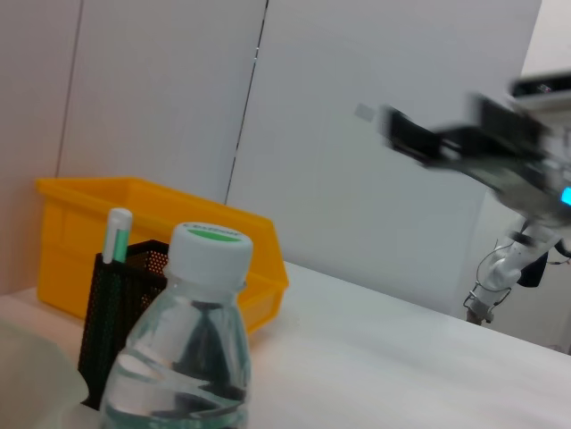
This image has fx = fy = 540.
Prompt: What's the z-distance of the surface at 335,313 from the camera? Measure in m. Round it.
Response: Its depth is about 0.70 meters.

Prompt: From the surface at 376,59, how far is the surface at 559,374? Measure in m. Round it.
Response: Best guess: 0.50 meters.

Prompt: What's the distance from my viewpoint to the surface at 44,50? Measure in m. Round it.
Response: About 0.49 meters.

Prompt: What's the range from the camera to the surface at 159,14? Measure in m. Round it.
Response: I'd say 0.63 meters.

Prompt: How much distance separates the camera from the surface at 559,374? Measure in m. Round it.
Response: 0.66 meters or so.

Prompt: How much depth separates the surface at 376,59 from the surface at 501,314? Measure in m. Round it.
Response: Around 1.58 meters, I think.

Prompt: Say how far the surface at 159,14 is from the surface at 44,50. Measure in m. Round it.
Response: roughly 0.18 meters

